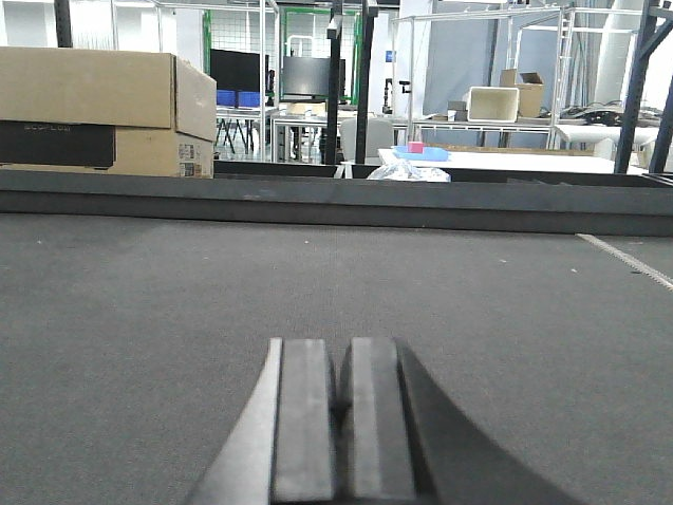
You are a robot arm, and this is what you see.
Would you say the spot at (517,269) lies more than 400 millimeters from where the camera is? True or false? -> True.
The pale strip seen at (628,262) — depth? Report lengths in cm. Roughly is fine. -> The camera is 78 centimeters from the pale strip seen at (628,262).
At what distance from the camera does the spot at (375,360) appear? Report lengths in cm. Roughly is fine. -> Somewhere near 11 centimeters.
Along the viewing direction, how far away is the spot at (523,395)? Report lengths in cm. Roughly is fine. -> Roughly 43 centimeters.
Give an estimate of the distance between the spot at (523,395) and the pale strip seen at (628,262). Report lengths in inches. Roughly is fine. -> ~18 inches
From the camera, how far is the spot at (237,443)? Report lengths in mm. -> It's roughly 84 millimeters from the lens.
